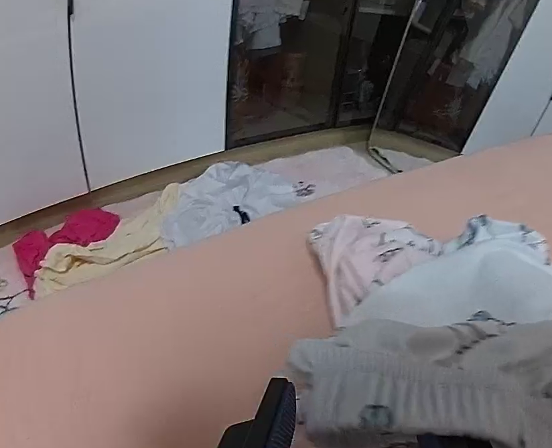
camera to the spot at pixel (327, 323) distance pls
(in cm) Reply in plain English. In this image, the depth of the spot at pixel (327, 323) is roughly 22.2 centimeters.
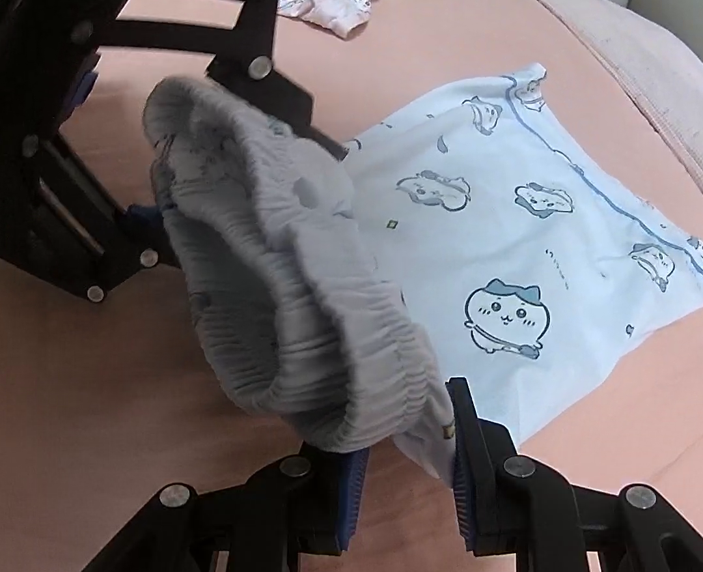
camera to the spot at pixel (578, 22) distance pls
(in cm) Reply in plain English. In this image, the depth of the spot at pixel (578, 22) is roughly 47.2 centimeters.
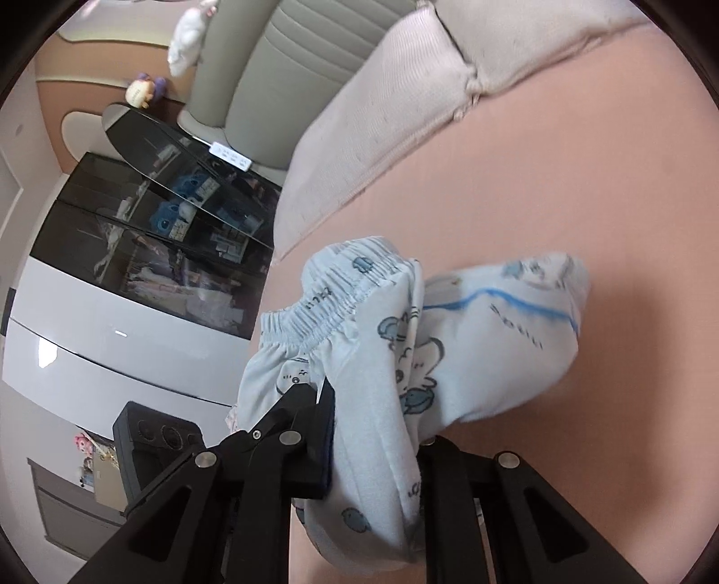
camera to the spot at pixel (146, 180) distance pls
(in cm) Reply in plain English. In this image, the depth of the spot at pixel (146, 180) is roughly 113.9 centimeters.
